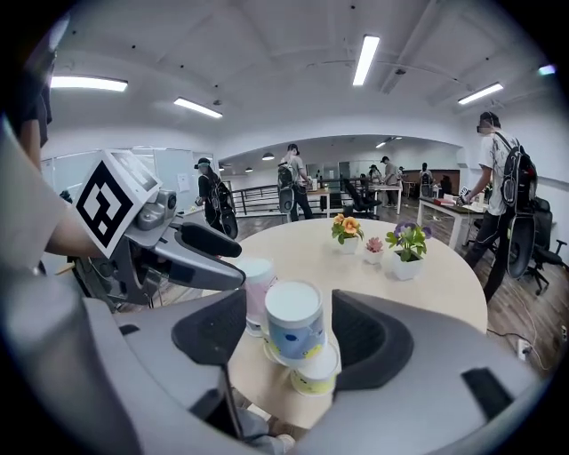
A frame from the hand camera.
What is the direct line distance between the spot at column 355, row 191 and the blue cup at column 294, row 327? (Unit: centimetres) 310.6 centimetres.
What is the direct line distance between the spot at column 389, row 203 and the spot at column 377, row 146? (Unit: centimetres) 212.5 centimetres.
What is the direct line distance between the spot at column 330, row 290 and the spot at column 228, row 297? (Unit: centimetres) 30.7 centimetres.
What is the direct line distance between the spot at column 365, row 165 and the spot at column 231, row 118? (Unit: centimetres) 468.7 centimetres.
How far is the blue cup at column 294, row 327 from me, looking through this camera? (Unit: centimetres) 7.1 centimetres.
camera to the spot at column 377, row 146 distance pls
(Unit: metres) 3.820 metres.
